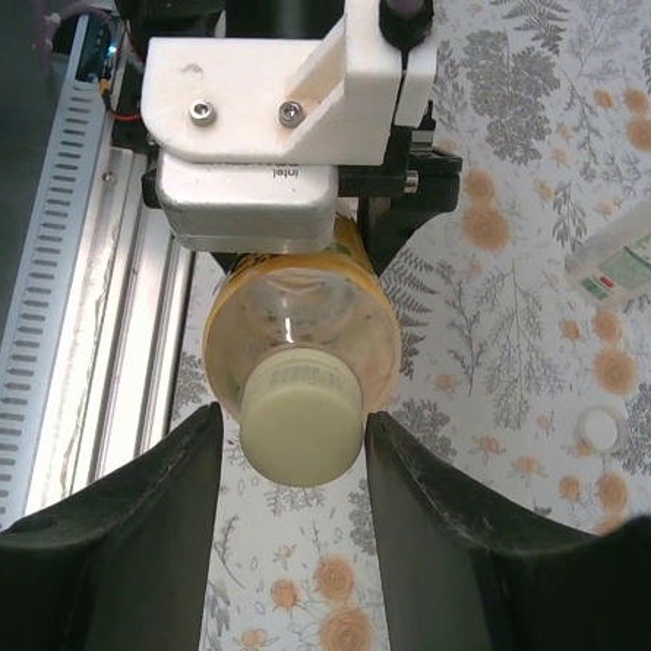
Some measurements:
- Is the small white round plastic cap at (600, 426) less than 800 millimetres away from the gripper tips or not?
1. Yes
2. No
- 1. Yes
